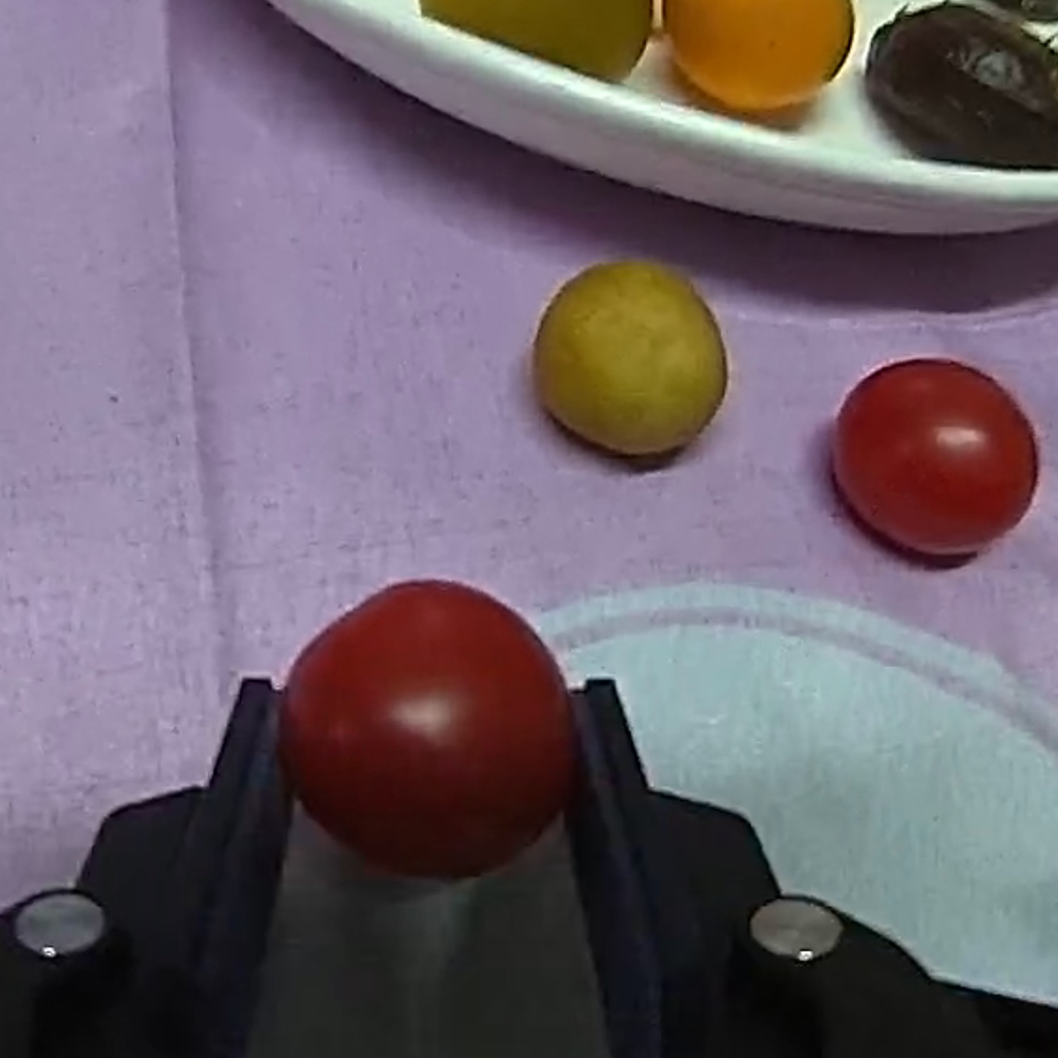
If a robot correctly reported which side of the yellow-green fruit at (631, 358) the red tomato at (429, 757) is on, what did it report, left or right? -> left
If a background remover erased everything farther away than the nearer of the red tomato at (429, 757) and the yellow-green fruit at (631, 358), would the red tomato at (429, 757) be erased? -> no
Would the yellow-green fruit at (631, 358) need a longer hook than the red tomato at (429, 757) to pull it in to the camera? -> yes
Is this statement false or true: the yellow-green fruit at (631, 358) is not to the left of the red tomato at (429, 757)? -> true
